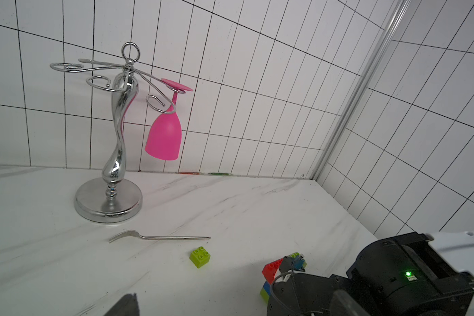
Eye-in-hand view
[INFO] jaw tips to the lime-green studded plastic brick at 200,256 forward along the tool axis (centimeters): 29.8
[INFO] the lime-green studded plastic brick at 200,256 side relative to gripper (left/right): left
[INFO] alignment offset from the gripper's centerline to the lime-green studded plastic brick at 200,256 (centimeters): 6.0 left; 28.4 down
